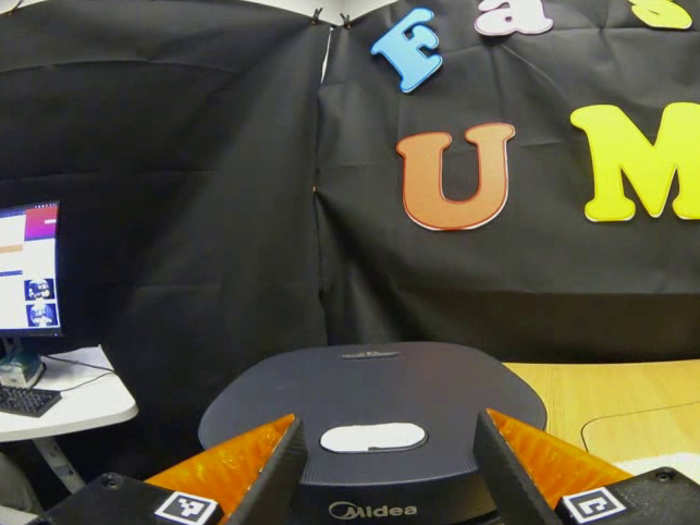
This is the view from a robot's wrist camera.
- Quick one: point x=388, y=328 or point x=121, y=391, which is farther out from the camera?
= point x=388, y=328
- Give the depth of point x=422, y=204 relative to the camera. (in centimetres) Leave out the unit.
= 78.6
- Measure the straight-line distance from point x=388, y=328 to point x=121, y=391. (in centimetres) Leave out the unit.
= 65.3
- what is distance of point x=373, y=163 to the camera
(in centimetres) Leave out the unit.
= 88.3
- How far away from the viewer does point x=377, y=122 sit in centimetres? Leave out the unit.
= 88.7
- Please give distance of point x=373, y=163 from point x=377, y=122. (in centimetres) Leave out the unit.
= 14.4
- What's the spatial distance between point x=477, y=114 and point x=253, y=515 in centimetres? Leave out the unit.
= 85.0
